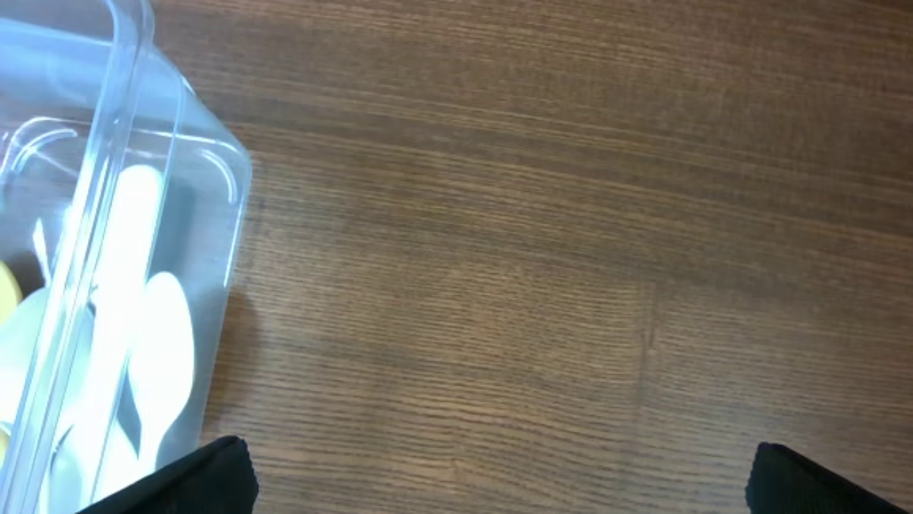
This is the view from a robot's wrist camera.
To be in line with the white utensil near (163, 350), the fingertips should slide 13 cm to the left.
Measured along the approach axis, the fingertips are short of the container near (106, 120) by 6 cm.
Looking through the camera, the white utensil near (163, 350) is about 20 cm away.
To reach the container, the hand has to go left.
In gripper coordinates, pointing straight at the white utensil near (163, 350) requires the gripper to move down.
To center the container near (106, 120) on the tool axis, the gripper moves 10 cm to the left and 5 cm up.
